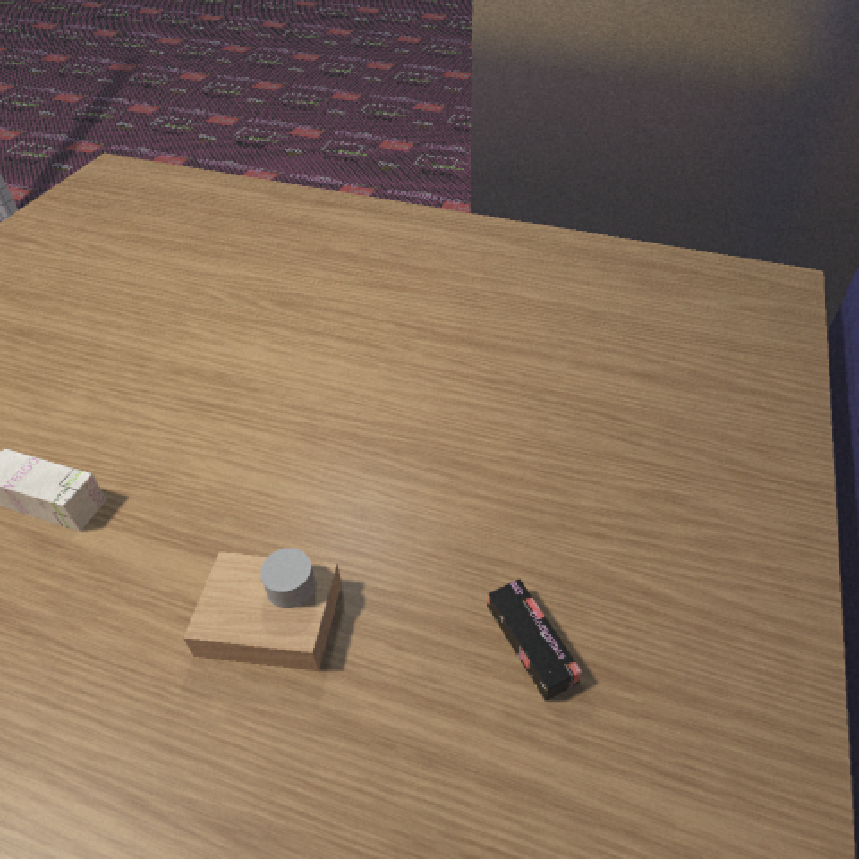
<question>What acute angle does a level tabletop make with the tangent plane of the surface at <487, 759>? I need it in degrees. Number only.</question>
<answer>0</answer>
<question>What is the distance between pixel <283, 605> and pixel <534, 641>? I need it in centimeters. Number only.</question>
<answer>20.6</answer>
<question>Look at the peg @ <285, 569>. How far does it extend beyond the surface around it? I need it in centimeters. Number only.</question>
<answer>2.6</answer>
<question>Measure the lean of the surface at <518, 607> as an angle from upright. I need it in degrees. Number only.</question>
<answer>90</answer>
